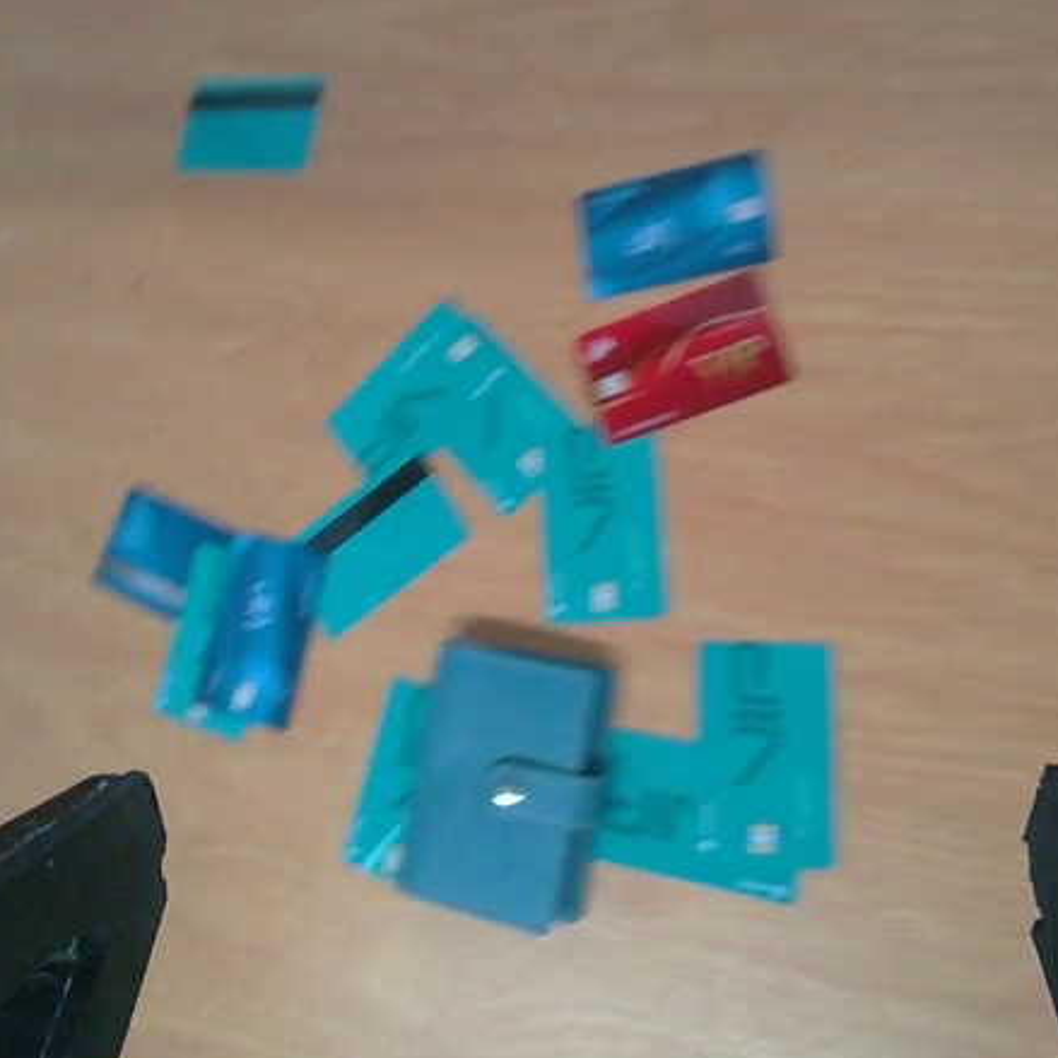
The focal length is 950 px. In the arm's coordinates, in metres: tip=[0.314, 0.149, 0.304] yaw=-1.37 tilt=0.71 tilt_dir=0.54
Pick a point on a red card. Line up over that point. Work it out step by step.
Red card: pixel (702, 350)
Going straight down, the gripper lands at: (805, 729)
Error right in the picture ≈ -0.035 m
Error up in the picture ≈ 0.158 m
Picture right, in the arm's axes = (cos(yaw), sin(yaw)) = (cos(-1.37), sin(-1.37)) = (0.199, -0.980)
Picture up, in the arm's axes = (-sin(yaw), cos(yaw)) = (0.980, 0.199)
Move = error right × picture right + error up × picture up = -0.035 × (0.199, -0.980) + 0.158 × (0.980, 0.199) = (0.148, 0.066) m
New position = tip + move = (0.314, 0.149) + (0.148, 0.066) = (0.462, 0.215) m
Distance to move = √(0.148² + 0.066²) = 0.162 m
Lined up to begin with (within 0.02 m)? 0.162 ≥ 0.02, so no
